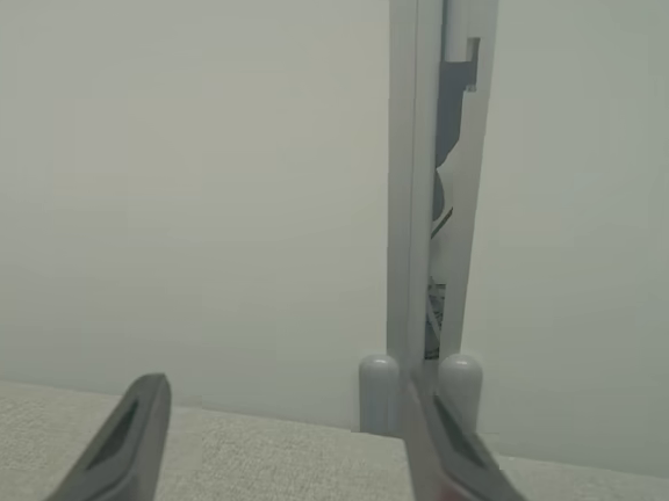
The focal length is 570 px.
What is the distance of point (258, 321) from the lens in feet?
1.835

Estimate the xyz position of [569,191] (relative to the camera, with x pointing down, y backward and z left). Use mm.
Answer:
(-42, -458, -174)

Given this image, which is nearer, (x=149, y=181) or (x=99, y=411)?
(x=99, y=411)

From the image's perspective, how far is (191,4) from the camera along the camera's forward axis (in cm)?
45.9

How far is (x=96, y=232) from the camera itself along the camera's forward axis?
1.837 feet

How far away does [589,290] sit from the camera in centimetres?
48.3

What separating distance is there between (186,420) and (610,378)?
39.2cm

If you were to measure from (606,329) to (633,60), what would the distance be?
0.676 ft

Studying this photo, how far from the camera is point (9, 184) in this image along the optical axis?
1.842 feet

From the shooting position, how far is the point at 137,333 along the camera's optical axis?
600 millimetres

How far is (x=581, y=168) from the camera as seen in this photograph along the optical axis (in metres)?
0.450

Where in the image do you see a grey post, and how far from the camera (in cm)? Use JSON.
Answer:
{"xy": [427, 166], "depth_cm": 47.4}

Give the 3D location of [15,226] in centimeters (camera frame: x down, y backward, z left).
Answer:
(-2.7, -58.1, 33.5)

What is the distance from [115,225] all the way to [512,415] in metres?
0.426

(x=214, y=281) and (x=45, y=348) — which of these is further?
(x=45, y=348)

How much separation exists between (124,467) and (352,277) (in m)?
0.446

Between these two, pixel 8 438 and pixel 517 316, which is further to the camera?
pixel 517 316

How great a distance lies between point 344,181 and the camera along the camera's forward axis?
0.486 m
